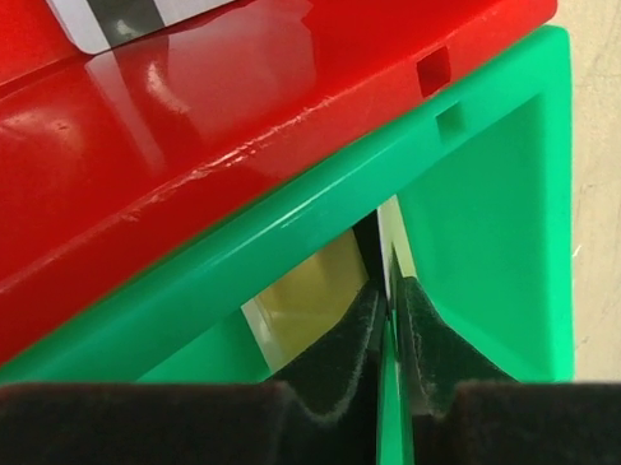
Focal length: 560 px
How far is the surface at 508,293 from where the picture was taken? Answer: 157 millimeters
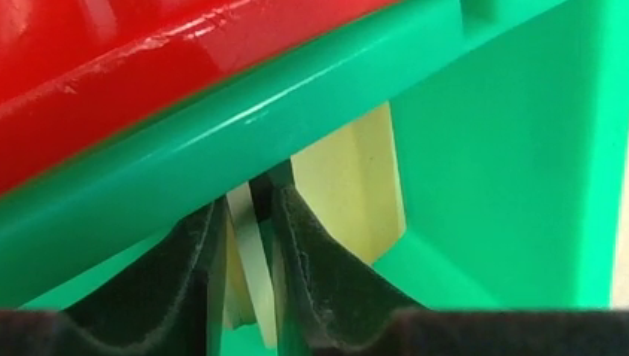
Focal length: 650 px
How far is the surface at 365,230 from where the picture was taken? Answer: 192 millimeters
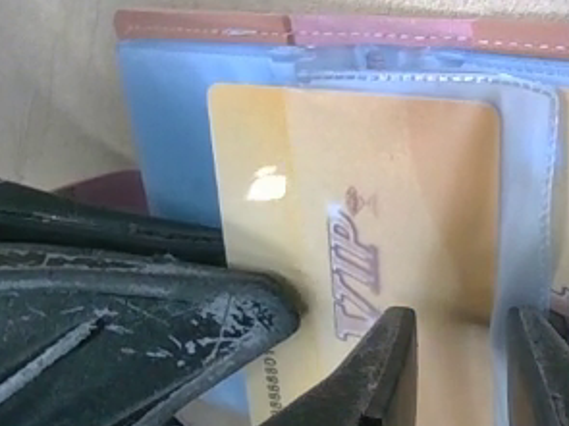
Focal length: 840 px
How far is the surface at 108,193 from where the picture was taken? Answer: 234 millimeters
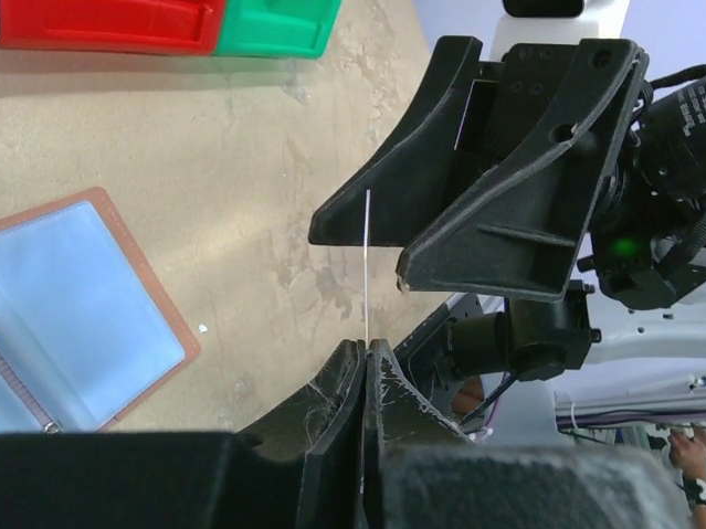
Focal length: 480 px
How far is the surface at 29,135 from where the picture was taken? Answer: 240 millimeters
